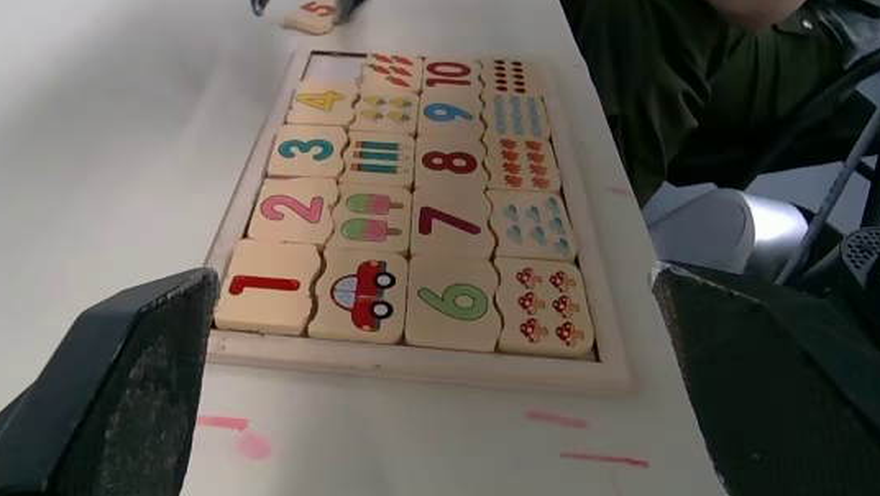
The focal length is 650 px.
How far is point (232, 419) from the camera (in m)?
0.168
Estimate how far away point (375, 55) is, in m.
0.324
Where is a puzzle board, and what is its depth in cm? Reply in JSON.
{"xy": [406, 237], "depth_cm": 22.0}
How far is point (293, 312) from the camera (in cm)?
19.1
